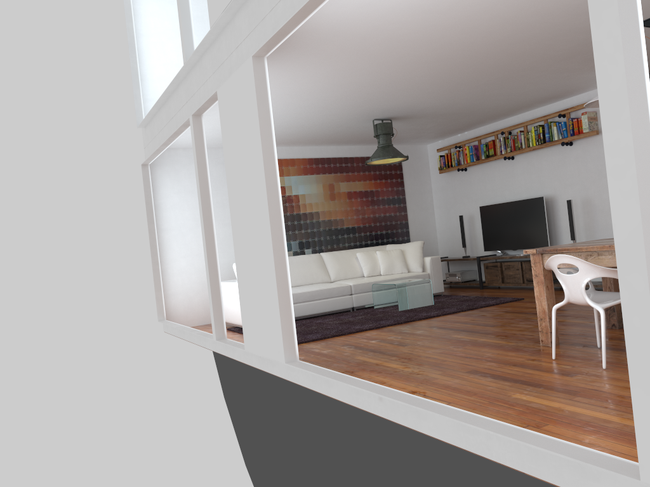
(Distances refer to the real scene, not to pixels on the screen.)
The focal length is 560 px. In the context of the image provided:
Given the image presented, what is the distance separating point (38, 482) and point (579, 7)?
24.2 feet

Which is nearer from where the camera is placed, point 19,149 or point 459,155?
point 19,149

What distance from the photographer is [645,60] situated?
62.0 inches

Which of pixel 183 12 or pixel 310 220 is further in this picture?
pixel 310 220

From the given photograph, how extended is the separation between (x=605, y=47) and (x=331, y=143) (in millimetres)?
7346

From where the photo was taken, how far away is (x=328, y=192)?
8979 mm

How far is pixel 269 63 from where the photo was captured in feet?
15.5

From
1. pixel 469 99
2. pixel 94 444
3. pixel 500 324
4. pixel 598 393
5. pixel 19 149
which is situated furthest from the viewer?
pixel 19 149

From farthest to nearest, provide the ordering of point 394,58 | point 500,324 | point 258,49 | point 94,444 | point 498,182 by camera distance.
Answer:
point 498,182 > point 94,444 > point 500,324 > point 394,58 > point 258,49

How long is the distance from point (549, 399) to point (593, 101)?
2.22m

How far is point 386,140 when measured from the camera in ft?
24.1

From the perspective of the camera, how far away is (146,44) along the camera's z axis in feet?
25.5

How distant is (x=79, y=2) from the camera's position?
7948mm

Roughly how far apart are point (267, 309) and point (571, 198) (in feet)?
17.0

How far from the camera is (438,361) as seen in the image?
4.09 metres

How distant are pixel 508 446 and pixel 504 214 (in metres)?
6.53

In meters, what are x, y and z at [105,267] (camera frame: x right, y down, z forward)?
(-3.37, 0.37, 8.64)

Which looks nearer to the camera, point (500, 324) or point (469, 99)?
point (500, 324)

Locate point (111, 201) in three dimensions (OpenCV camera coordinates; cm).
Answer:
(-337, -66, 887)

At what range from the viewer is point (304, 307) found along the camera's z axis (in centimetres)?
709

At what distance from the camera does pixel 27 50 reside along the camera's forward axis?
7.71 m

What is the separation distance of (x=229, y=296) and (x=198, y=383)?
2.33 meters

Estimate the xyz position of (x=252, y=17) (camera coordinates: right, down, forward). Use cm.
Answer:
(-51, -160, 397)
